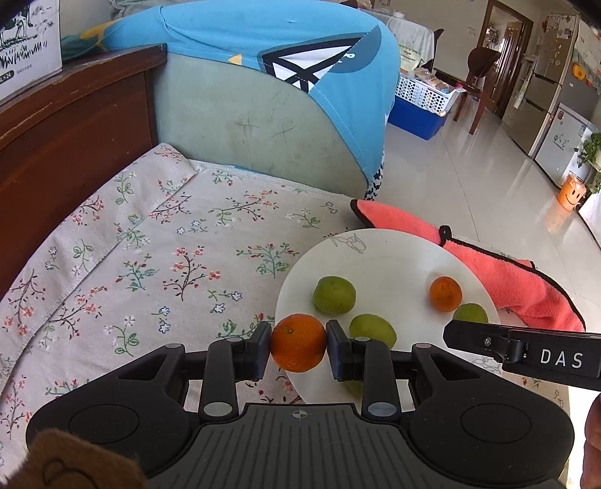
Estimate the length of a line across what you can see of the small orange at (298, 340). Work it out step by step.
Real span ≈ 3.1 cm
Edge pixels: (298, 313), (298, 372)
Span in the image = 372 - 313 = 59 px
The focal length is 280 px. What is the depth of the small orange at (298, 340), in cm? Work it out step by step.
Depth = focal length * real span / span in the image = 280 * 3.1 / 59 = 14.7 cm
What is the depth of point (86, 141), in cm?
21.7
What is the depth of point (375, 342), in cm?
10.1
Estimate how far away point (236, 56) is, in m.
0.256
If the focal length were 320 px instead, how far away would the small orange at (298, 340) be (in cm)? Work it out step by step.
Depth = focal length * real span / span in the image = 320 * 3.1 / 59 = 16.8 cm
